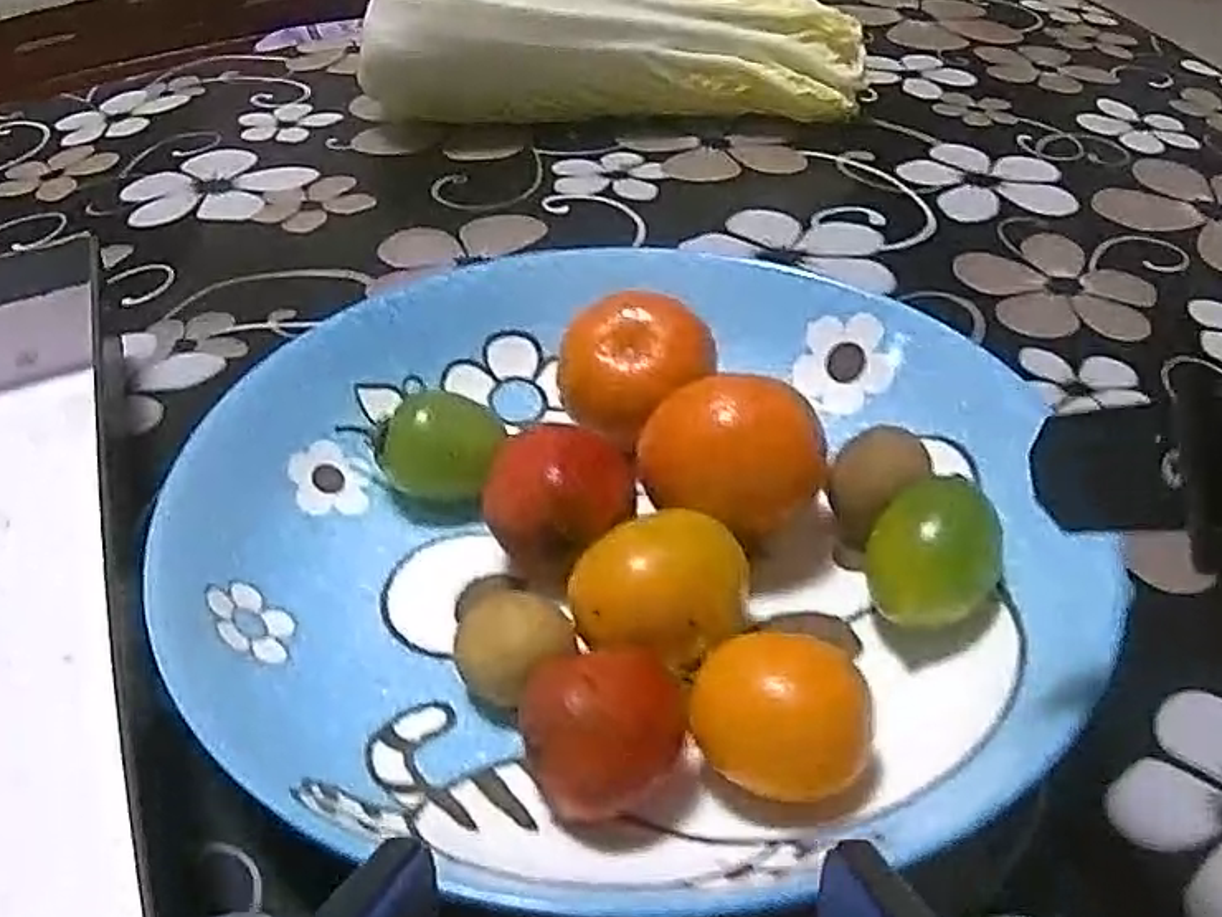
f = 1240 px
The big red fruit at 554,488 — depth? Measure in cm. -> 26.2 centimeters.
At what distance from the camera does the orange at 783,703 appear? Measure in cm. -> 22.0 centimeters.
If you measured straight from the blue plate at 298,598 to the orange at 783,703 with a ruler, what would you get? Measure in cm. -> 11.4 centimeters.
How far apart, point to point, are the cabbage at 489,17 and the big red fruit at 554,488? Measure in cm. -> 26.1 centimeters.
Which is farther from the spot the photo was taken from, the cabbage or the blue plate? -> The cabbage.
